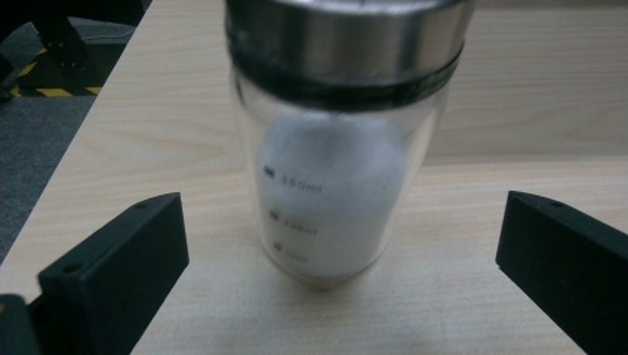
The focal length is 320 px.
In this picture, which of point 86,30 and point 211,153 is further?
point 86,30

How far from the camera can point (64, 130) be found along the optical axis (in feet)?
3.233

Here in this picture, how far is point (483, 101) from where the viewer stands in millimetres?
262

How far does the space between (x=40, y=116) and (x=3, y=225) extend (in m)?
0.417

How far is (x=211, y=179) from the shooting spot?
0.222m

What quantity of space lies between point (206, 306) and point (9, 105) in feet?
4.351

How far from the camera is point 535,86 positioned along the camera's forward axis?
264mm

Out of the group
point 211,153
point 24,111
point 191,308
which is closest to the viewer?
point 191,308

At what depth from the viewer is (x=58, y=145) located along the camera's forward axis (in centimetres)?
94.3

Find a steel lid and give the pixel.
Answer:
(345, 48)

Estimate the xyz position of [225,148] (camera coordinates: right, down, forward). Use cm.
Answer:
(-6.6, -2.2, 24.1)

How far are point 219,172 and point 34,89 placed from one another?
129.1 cm

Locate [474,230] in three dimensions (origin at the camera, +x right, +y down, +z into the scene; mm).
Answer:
(102, 33, 203)

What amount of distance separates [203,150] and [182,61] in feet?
0.378

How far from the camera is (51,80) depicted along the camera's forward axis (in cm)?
113.0

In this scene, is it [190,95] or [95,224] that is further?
[190,95]

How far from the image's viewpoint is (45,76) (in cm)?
114.4

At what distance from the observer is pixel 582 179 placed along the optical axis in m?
0.228
